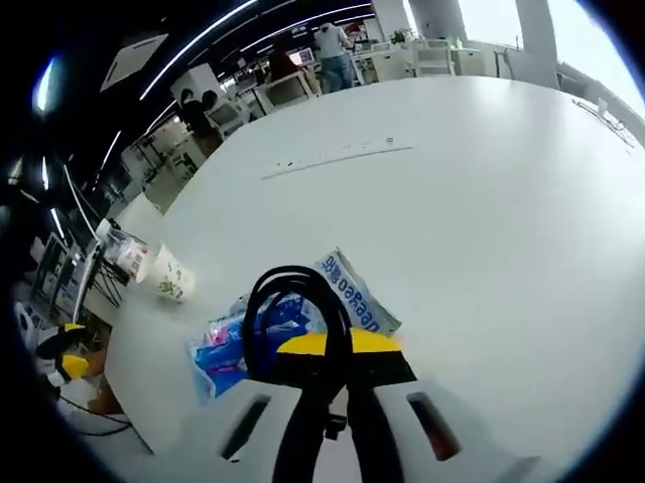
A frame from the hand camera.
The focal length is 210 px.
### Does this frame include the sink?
No.

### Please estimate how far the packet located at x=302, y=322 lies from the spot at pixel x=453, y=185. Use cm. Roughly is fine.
Going straight from the packet located at x=302, y=322 to the spot at pixel x=453, y=185 covers 25 centimeters.

